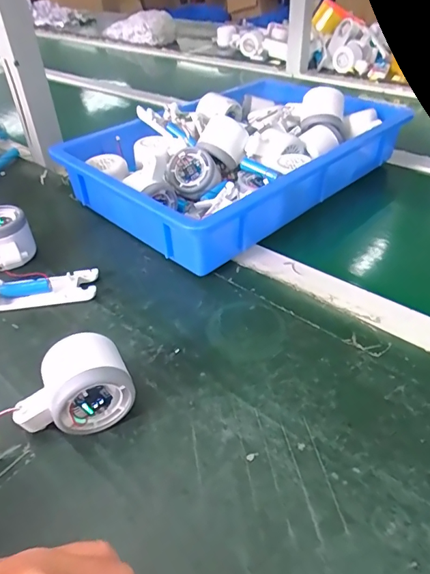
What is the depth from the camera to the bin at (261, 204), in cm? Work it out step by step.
Edge pixels: (94, 212), (411, 109)
Real size parallel to the image plane ≈ 45.7 cm
Size in the image = √((411 − 94)² + (212 − 109)²) = 333 px
Focal length ≈ 430 px
Distance = focal length × real size / size in the image = 430 × 45.7 / 333 = 59.0 cm
